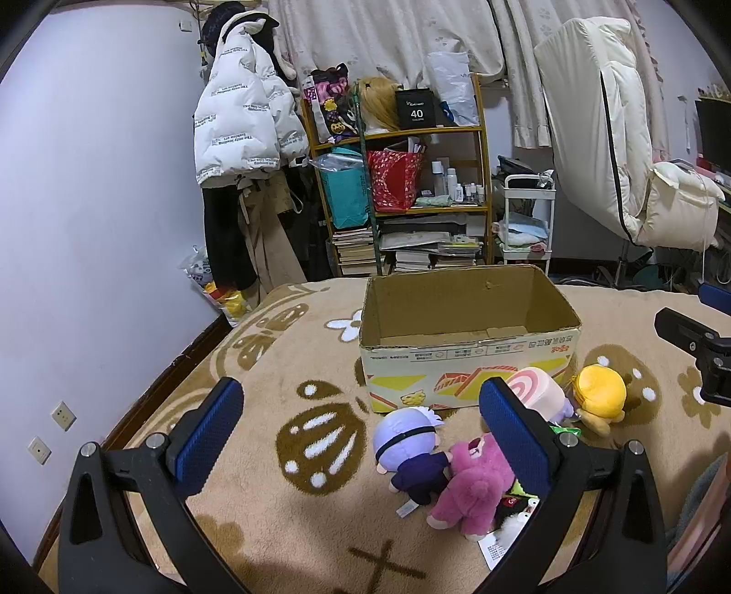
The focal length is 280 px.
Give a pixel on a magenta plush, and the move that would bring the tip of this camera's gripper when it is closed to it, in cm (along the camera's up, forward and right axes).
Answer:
(475, 484), offset (-12.5, 5.8, 9.8)

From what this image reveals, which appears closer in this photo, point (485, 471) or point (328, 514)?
point (485, 471)

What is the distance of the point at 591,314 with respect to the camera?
1.271 ft

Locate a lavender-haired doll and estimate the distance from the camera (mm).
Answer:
(406,443), 240 mm

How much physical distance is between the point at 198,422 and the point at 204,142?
95.9 centimetres

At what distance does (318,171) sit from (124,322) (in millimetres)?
998

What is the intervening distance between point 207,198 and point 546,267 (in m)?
1.350

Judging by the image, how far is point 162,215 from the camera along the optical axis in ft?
3.143

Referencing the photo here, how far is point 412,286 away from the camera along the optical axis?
1.248ft

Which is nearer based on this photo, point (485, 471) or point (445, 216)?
point (485, 471)

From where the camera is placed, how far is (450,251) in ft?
3.761

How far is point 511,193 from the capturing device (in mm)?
796

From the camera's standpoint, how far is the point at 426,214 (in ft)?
3.629

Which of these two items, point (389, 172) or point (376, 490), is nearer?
point (376, 490)

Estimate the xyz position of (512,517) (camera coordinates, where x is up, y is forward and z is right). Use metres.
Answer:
(-0.191, 0.163, 0.133)

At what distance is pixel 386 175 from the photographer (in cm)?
102.7

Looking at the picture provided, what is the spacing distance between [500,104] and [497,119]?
0.275 ft

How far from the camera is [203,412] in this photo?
0.076 m

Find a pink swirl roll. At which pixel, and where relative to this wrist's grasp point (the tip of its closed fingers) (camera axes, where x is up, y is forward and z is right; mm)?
(534,392), offset (-56, 93, 168)

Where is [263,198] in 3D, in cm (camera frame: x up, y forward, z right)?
(41.4, 106.2, -40.3)

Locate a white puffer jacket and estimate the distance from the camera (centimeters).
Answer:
(241, 128), 73.3 centimeters

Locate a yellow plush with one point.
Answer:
(599, 395)
